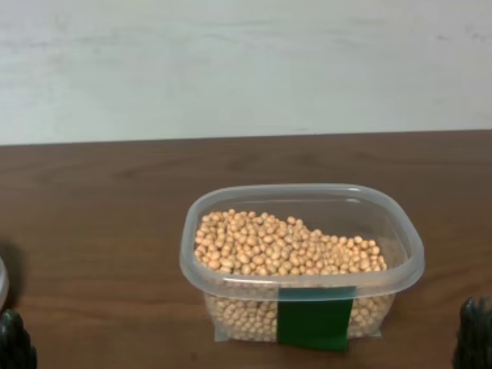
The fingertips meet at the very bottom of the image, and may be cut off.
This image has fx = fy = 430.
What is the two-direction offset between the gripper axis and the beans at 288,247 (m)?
0.035m right; 0.078m down.

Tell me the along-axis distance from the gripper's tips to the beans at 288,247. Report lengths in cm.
18.2cm.

